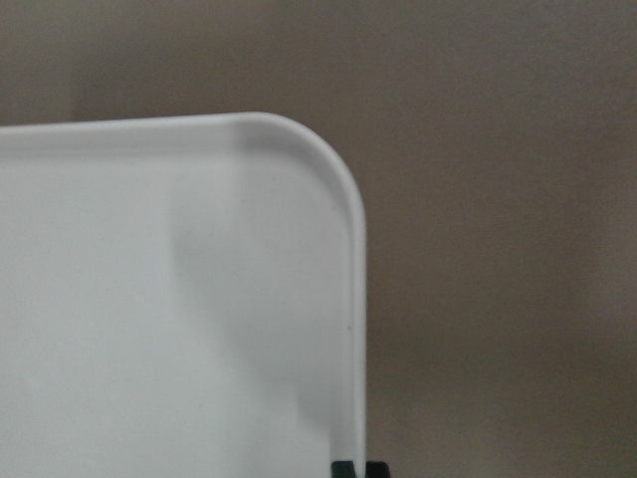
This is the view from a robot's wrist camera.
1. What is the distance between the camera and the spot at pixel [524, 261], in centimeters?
The camera is 21.9 cm from the spot at pixel [524, 261].
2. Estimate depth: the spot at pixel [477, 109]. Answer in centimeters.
Its depth is about 21.4 cm.
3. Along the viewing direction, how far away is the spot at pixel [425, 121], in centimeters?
The depth is 22.2 cm.
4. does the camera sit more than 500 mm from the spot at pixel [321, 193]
No.
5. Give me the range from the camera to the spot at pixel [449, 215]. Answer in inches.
Approximately 8.9 in.
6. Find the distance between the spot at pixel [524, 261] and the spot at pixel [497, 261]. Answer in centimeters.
Estimated: 1.2 cm.
